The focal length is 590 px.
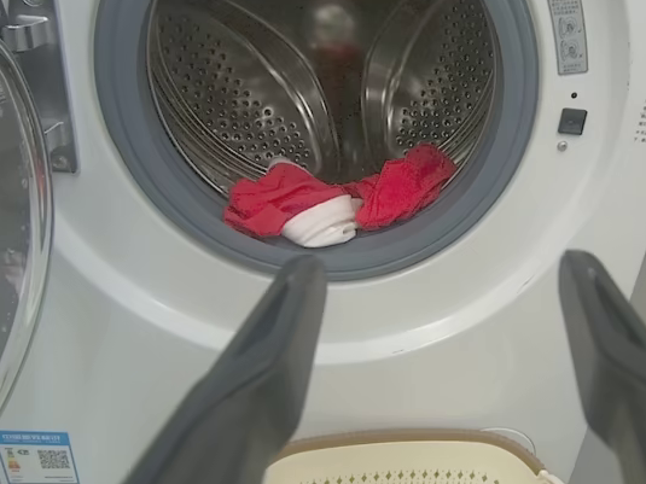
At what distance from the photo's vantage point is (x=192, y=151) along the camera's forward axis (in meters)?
0.550

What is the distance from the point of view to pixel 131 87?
0.466 m

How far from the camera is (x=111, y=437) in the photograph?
0.626 m

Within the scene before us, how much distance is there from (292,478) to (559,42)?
1.534 feet

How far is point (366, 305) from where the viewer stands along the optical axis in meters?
0.569

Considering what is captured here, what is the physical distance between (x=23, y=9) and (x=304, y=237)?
282 mm

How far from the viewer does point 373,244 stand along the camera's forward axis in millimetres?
566

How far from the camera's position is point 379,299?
1.854 ft

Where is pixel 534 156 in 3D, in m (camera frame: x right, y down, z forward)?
(0.180, -0.073, 0.483)

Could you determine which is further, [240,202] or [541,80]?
[240,202]

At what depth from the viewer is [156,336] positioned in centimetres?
56.1

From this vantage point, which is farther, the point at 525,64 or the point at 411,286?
the point at 411,286

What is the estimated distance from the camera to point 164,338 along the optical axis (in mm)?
562

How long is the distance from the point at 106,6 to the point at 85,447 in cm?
41.8

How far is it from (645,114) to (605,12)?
3.58 inches

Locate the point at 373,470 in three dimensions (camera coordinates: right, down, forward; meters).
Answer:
(0.052, 0.226, 0.617)

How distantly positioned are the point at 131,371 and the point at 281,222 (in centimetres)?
18.7

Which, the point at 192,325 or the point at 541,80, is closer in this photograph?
the point at 541,80

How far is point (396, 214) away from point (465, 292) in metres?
0.100

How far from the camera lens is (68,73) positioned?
46.2 centimetres

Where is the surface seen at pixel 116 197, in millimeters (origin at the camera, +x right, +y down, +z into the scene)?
(-165, -38, 517)
